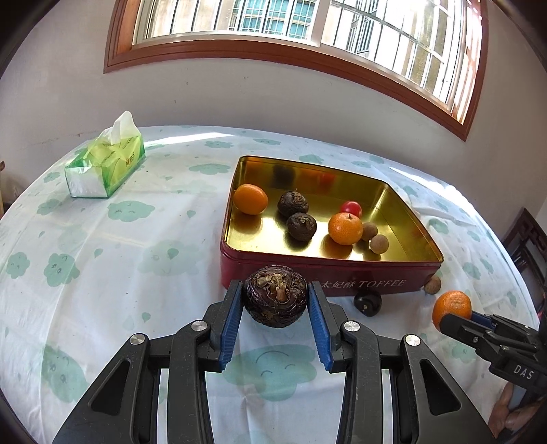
Query: To find the dark wrinkled fruit at x=276, y=292 in the image after spotting the green tissue pack, should I look left or right?
Result: right
Query: Which side of the green tissue pack, left or right in the image, would need padding to protect it from a sideways knock against the dark wrinkled fruit at x=276, y=292?
Result: right
Query: If a photographer sorted just the green tissue pack and the dark wrinkled fruit at x=276, y=292 into near and far layers, would the green tissue pack go in the background or the foreground?
Result: the background
